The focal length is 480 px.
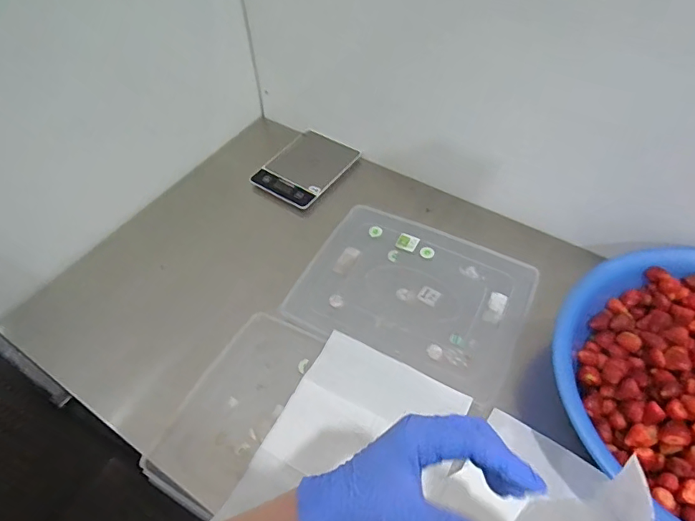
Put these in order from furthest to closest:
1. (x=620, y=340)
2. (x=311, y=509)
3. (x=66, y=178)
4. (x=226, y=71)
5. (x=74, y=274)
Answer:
(x=226, y=71), (x=74, y=274), (x=66, y=178), (x=620, y=340), (x=311, y=509)

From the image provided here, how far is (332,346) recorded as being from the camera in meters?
0.699

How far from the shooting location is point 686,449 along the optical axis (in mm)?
556

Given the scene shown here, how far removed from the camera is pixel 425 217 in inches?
35.61

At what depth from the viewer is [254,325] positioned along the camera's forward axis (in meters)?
0.746

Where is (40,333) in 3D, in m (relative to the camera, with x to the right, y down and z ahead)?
(-0.495, 0.118, 0.773)

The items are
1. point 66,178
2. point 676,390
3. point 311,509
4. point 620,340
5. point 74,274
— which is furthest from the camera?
point 74,274

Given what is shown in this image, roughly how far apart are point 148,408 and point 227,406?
112 mm

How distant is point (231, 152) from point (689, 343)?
0.826 m

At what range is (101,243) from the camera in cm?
87.5

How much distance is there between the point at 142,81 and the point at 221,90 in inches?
7.53

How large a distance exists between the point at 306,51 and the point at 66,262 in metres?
0.622

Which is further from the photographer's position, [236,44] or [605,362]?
[236,44]

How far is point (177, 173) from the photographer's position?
3.109ft

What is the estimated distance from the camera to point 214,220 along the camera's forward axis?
873mm

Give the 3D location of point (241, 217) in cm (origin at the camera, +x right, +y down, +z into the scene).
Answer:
(-19.1, -7.7, 86.6)

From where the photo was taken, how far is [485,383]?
68.3 cm

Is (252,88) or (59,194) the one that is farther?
(252,88)

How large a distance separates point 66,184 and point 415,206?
1.929 feet

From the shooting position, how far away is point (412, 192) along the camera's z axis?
0.895 meters

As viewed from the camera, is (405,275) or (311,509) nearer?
(311,509)

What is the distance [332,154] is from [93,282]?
0.494 m

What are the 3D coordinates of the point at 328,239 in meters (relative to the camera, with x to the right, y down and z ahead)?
(-0.034, -0.037, 0.849)
